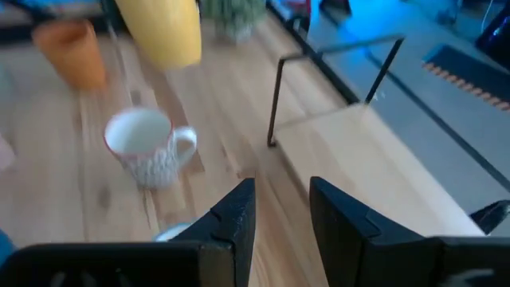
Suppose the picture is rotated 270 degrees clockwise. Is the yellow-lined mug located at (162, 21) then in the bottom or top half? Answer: bottom
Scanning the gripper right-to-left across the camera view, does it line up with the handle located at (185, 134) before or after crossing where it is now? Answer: after
